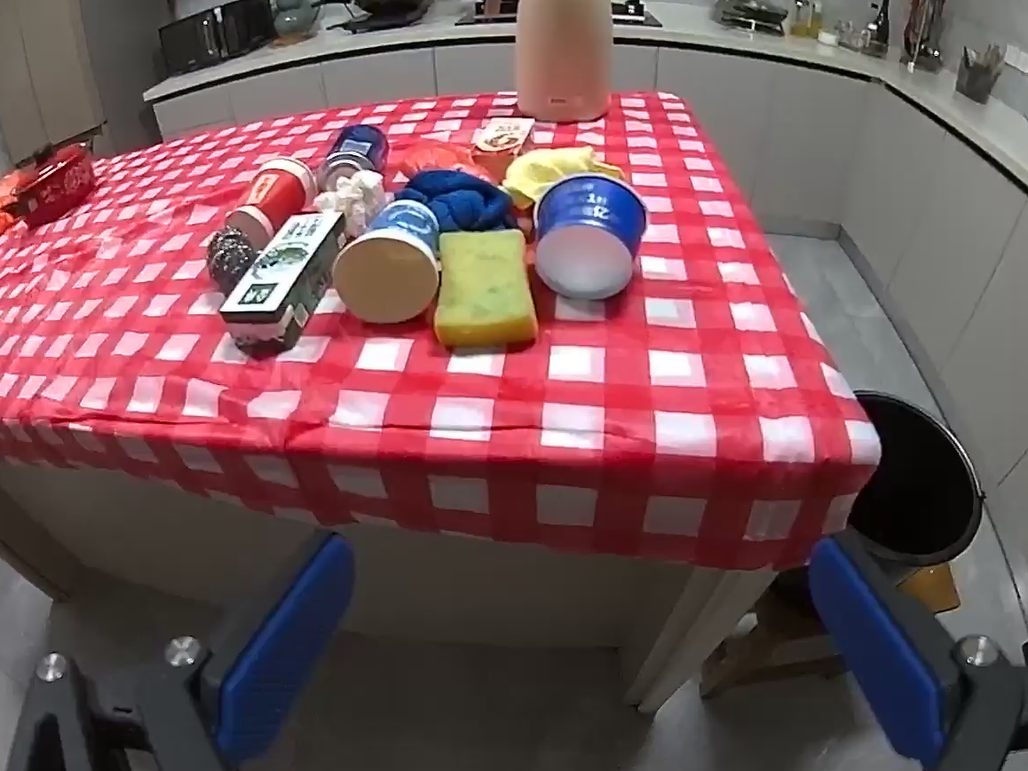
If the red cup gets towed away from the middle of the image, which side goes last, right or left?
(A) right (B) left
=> (A) right
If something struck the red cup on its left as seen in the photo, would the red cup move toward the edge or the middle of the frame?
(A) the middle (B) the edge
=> (A) the middle
